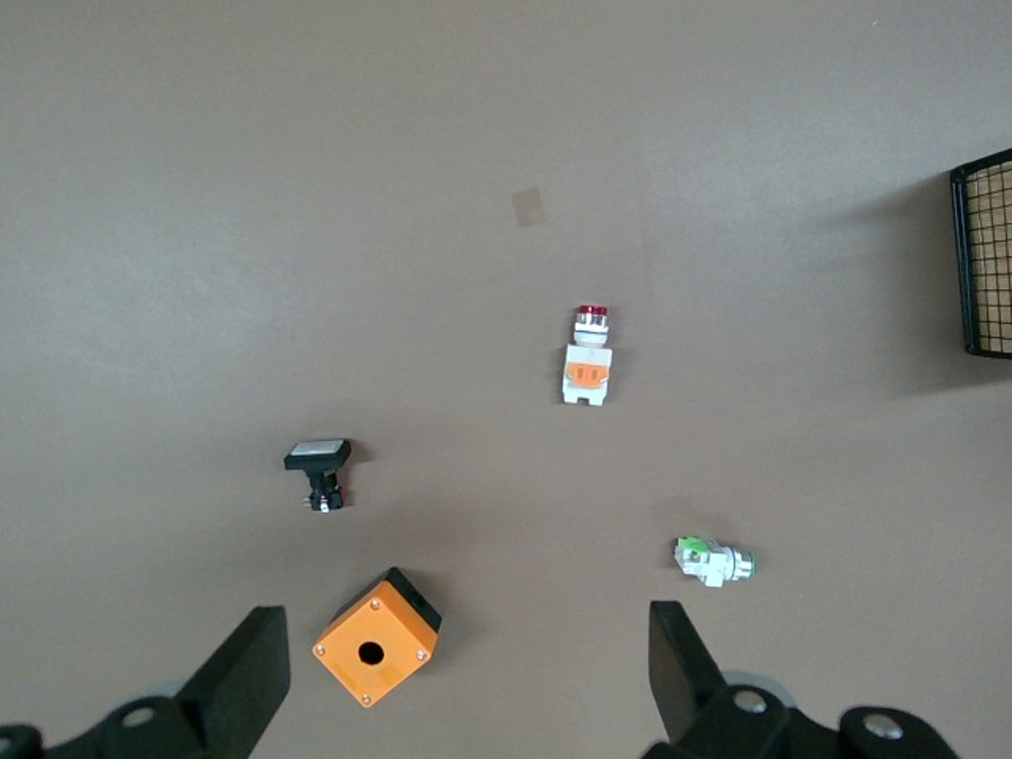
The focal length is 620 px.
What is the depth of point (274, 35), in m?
0.505
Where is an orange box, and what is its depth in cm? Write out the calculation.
Pixel: (377, 641)
Opposite edges: (349, 604), (410, 672)
Apparent size = sqrt((410 - 349)^2 + (672 - 604)^2) = 91 px
Real size: about 7.6 cm
Distance = focal length * real size / apparent size = 620 * 7.6 / 91 = 51.8 cm
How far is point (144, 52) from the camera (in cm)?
51.1
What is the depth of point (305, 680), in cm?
58.8
